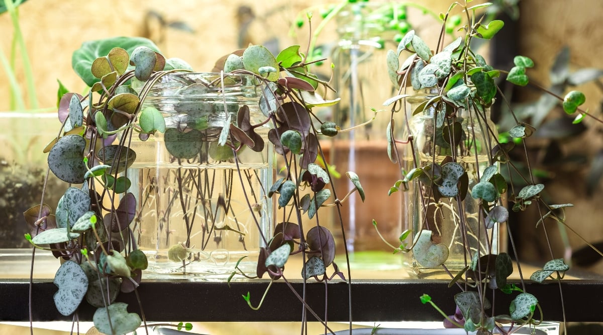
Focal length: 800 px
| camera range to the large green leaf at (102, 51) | 48.5 centimetres |
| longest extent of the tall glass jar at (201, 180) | 10.2 centimetres |
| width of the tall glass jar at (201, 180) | 7.1 centimetres |
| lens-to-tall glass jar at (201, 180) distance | 40.5 centimetres |
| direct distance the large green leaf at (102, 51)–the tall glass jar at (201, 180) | 13.1 centimetres |
